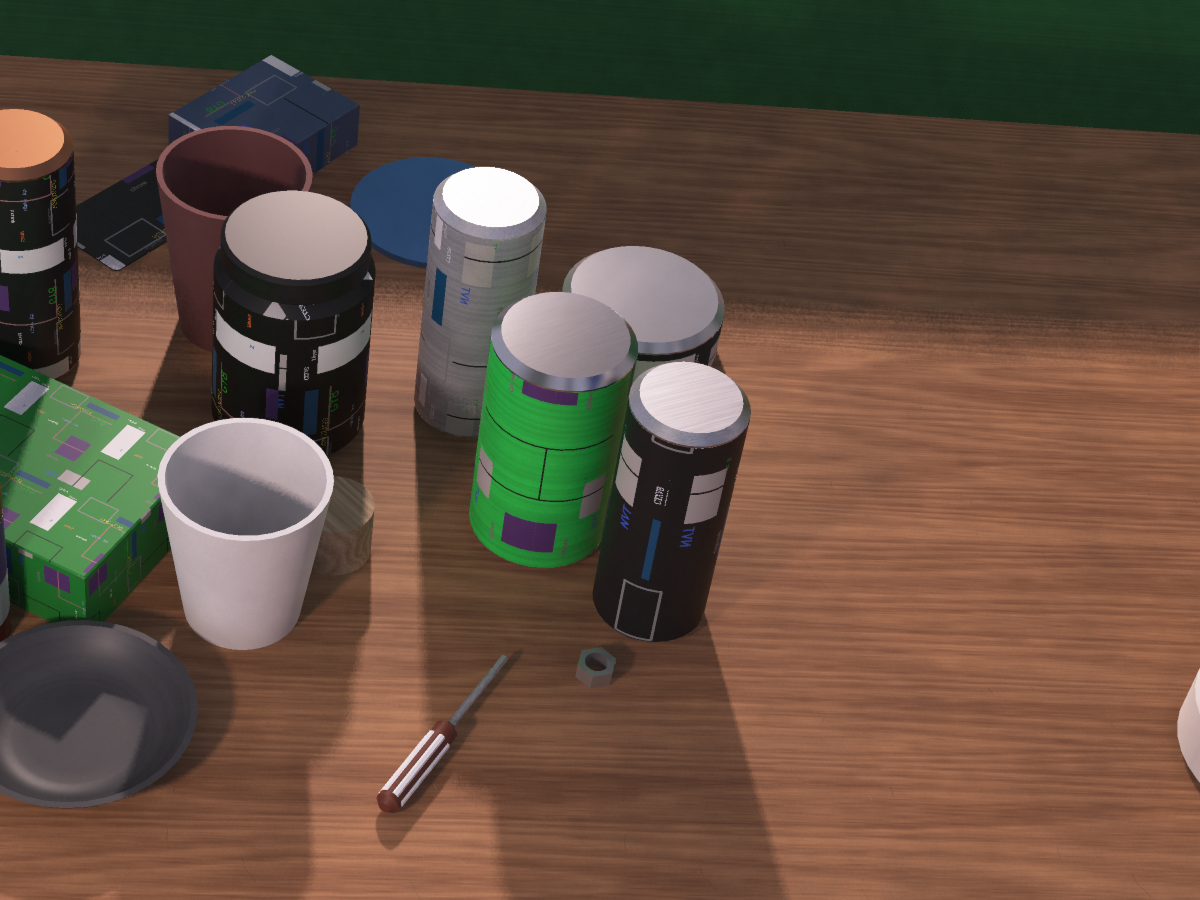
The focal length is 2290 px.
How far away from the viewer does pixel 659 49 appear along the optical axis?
160.2 cm

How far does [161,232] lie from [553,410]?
0.320 meters

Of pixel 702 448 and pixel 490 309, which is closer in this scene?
pixel 702 448

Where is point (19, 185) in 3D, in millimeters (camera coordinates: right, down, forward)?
(-263, -120, 1035)

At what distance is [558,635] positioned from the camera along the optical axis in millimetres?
1052

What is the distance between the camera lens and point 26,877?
92.2cm

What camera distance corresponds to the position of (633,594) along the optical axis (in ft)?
3.383

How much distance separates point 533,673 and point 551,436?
10.9cm

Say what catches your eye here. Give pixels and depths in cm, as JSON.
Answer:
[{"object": "can", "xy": [669, 500], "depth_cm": 98.7}]

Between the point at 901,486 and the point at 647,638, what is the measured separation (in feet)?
0.593

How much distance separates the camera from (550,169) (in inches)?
51.42

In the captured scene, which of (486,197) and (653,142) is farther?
(653,142)

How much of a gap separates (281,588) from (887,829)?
284 mm

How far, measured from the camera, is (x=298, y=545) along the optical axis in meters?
0.976

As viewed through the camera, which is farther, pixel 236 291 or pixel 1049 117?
pixel 1049 117

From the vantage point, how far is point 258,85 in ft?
4.192

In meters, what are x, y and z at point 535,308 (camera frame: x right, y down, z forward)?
(-0.029, -0.064, 1.027)

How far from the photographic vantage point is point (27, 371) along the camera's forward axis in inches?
42.24
